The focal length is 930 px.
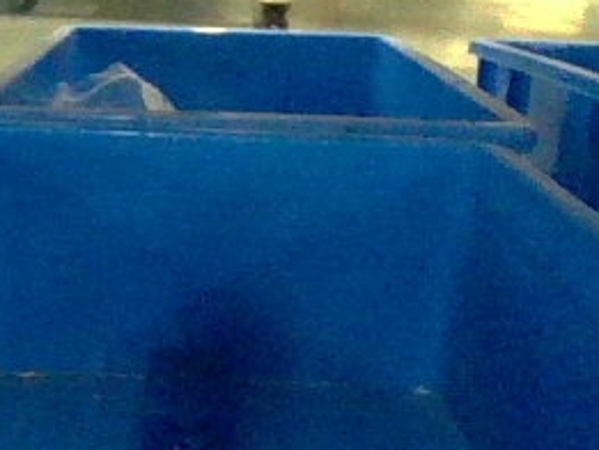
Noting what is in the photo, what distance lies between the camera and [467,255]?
531 mm

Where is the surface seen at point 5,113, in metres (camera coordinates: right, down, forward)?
(-0.170, -0.065, 0.529)

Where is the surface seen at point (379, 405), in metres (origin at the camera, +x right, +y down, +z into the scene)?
(0.046, 0.106, 0.544)

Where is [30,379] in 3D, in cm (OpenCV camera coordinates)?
(-16.3, 9.4, 54.4)

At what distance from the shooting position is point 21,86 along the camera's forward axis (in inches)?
25.80

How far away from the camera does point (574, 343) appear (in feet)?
1.29

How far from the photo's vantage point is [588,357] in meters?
0.38

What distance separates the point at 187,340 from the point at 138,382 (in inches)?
1.52

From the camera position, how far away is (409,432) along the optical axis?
518 mm

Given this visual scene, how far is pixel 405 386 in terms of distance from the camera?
564mm

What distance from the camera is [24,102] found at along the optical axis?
2.129 ft

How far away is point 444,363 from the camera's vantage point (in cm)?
55.5

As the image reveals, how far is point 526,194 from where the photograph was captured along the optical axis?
18.06 inches
